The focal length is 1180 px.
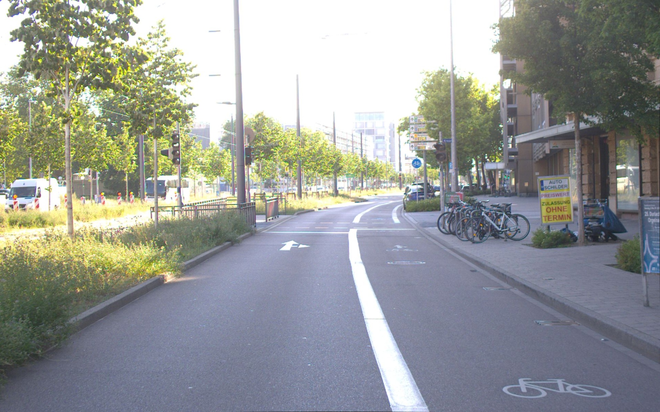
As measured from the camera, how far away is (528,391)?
904 cm

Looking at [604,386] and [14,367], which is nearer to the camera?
[14,367]

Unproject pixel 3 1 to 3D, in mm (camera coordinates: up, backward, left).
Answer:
(3209, -18941, 5215)

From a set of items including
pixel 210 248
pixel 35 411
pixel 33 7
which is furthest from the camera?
pixel 210 248

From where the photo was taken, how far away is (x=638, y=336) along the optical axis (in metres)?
11.5

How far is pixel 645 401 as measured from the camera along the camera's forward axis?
863 centimetres

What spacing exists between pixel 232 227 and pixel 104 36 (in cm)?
1049

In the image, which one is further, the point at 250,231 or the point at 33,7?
the point at 250,231

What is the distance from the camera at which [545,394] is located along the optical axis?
29.0 ft

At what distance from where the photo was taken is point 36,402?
27.4ft

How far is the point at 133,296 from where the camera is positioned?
15.2 m

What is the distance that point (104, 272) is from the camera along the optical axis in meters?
16.1

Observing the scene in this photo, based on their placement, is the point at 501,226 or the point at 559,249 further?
the point at 501,226

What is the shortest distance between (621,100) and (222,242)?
9760mm

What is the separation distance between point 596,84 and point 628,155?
14776 mm

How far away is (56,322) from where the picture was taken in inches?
413

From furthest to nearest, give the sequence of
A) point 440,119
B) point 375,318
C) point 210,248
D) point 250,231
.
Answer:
1. point 440,119
2. point 250,231
3. point 210,248
4. point 375,318

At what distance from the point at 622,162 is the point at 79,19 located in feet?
87.0

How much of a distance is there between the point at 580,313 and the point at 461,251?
13.4m

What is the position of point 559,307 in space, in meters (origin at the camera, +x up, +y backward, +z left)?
(-1.39, -15.49, -3.05)

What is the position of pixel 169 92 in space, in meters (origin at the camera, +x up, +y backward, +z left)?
(2.68, -29.06, 3.90)

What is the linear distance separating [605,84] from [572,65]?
879 mm

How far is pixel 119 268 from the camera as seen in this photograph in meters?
18.1
